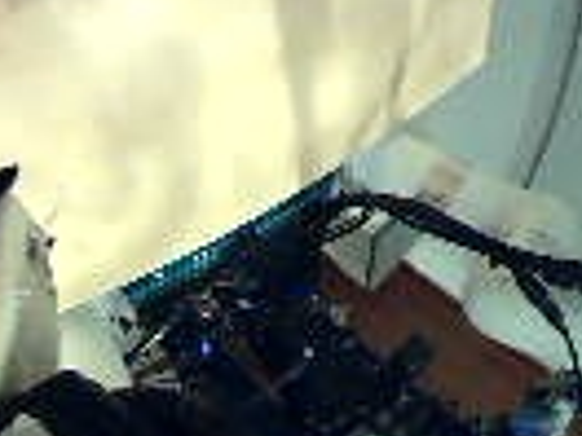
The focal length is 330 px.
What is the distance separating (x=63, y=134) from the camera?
17.4 centimetres

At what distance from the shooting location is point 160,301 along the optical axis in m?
0.441

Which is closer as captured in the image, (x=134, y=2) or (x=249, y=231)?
(x=134, y=2)

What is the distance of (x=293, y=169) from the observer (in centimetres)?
35.4

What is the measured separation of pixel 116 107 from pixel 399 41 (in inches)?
12.93

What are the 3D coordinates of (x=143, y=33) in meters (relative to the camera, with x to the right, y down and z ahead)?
(-0.088, -0.109, 0.167)

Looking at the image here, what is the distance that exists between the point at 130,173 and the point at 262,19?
0.155m

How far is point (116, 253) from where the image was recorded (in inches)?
10.51

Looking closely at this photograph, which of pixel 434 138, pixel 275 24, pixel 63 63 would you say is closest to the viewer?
pixel 63 63

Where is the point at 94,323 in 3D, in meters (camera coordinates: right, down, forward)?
(-0.181, 0.118, 0.303)

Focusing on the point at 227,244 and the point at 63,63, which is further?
the point at 227,244

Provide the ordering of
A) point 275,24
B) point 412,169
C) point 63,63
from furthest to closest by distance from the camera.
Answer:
point 412,169 → point 275,24 → point 63,63

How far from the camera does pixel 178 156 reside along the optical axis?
246 mm

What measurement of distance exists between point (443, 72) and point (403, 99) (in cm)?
12.1

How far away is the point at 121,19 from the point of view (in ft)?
0.500

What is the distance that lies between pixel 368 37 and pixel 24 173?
0.335 metres

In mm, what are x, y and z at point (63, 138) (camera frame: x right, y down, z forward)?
(-142, -41, 176)

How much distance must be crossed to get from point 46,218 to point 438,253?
1.725 m

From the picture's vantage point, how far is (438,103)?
120.2 centimetres

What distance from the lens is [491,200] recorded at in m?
0.390

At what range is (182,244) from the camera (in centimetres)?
31.3

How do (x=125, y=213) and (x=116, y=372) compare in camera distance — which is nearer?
(x=125, y=213)

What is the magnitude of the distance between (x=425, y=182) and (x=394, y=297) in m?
1.333
